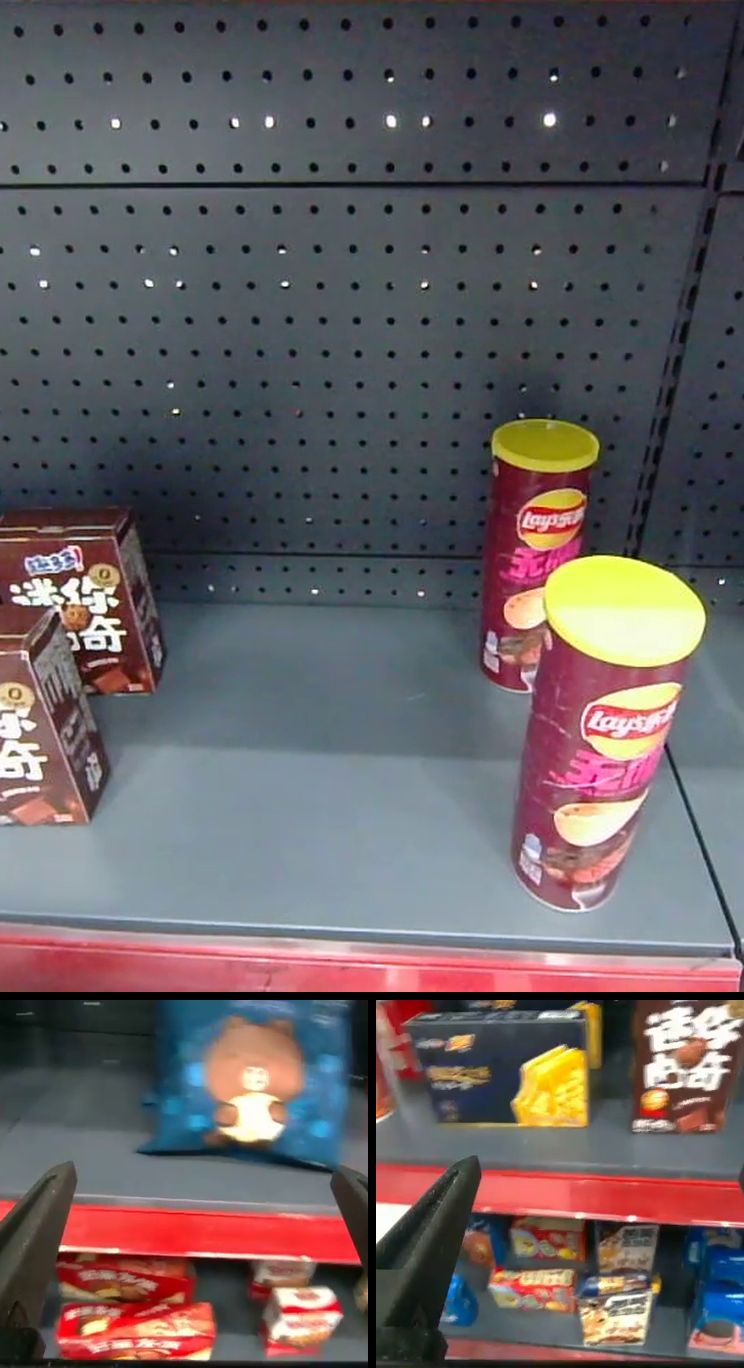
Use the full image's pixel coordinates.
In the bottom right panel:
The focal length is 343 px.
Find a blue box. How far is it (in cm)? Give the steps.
Location: (512, 1066)
Endpoints: (424, 1074), (589, 1065)
Size in pixels = √((589 - 424)² + (1074 - 1065)²) = 165 px
Real size ≈ 14.7 cm
Depth = focal length × real size / size in pixels = 343 × 14.7 / 165 = 30.6 cm
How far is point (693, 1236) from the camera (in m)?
0.615
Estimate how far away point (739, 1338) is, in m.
0.507
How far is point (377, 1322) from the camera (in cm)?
6.5
